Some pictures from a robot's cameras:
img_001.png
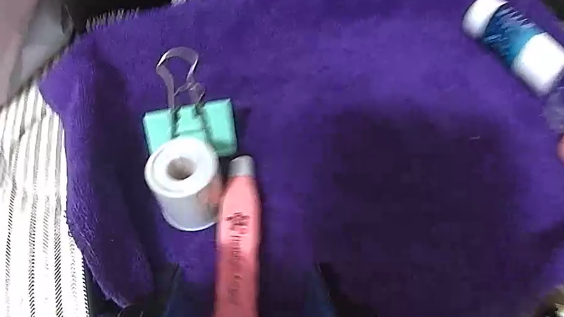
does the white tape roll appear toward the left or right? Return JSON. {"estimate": "left"}
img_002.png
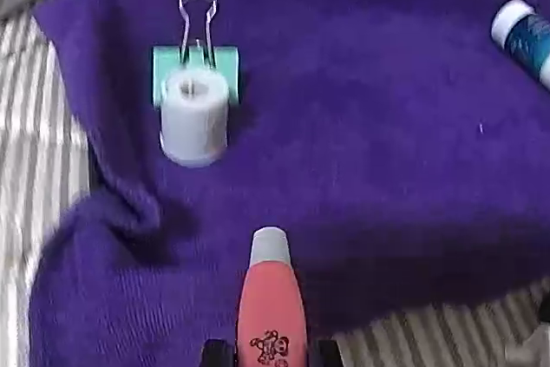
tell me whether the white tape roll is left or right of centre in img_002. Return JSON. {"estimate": "left"}
